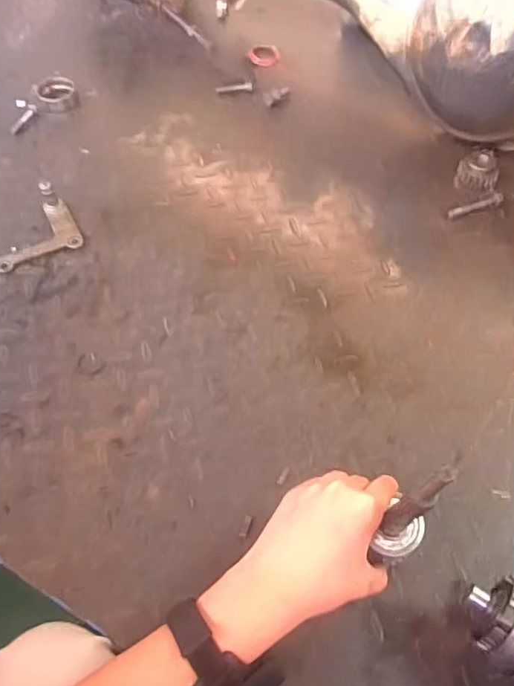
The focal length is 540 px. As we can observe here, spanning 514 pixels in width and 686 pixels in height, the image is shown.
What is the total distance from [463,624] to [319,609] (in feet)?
0.472

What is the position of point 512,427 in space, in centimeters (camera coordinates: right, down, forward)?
(24.6, 8.1, 49.9)

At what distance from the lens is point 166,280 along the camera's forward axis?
2.037 ft

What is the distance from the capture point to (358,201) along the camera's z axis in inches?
27.01

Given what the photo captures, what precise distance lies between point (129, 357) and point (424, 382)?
29.9 cm

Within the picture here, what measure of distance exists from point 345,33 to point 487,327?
59.4 centimetres

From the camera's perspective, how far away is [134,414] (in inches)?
20.66

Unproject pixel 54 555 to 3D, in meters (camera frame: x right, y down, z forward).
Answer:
(-0.169, 0.178, 0.447)

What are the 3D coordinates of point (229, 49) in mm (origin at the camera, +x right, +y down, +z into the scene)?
(-41, -457, 918)

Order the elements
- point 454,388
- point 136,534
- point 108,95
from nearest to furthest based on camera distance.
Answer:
point 136,534
point 454,388
point 108,95

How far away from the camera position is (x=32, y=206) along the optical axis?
0.690 meters

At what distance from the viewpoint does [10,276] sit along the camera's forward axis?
2.065ft

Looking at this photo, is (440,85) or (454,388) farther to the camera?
(440,85)

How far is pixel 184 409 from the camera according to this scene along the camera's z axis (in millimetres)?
525

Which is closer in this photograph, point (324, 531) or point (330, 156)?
point (324, 531)

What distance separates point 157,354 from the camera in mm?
565

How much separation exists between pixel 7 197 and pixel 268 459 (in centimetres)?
47.0

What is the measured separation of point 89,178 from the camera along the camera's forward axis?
72.3cm

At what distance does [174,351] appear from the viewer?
0.567 meters

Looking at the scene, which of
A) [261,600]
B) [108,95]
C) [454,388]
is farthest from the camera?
[108,95]

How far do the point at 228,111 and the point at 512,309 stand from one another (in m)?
0.475

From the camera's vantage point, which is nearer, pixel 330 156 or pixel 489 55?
pixel 489 55

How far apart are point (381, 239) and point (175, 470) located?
0.360 m
